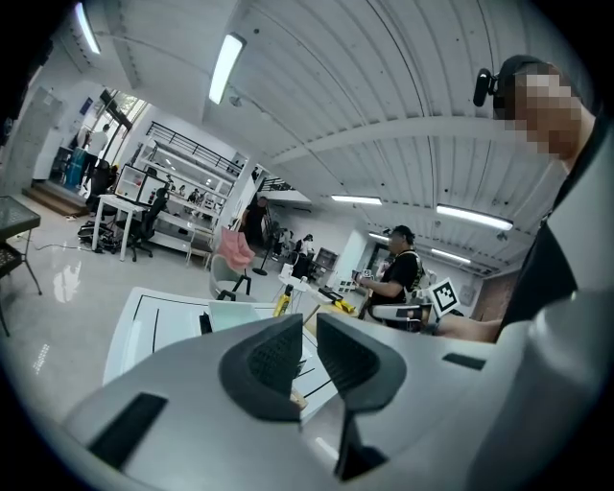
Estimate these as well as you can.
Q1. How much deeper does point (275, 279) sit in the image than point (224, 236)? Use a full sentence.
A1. The front-to-back separation from point (224, 236) back to point (275, 279) is 93 centimetres.

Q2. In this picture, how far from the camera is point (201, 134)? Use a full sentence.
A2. Seen from the camera, point (201, 134) lies at a depth of 518 centimetres.

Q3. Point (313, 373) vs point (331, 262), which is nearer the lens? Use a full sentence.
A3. Of point (313, 373) and point (331, 262), the lower depth value goes to point (313, 373).

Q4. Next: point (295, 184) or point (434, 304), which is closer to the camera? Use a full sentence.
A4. When point (295, 184) and point (434, 304) are compared by distance to the camera, the closer is point (434, 304).

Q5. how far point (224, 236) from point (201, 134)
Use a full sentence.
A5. As the crow flies, point (224, 236) to point (201, 134) is 691 centimetres.

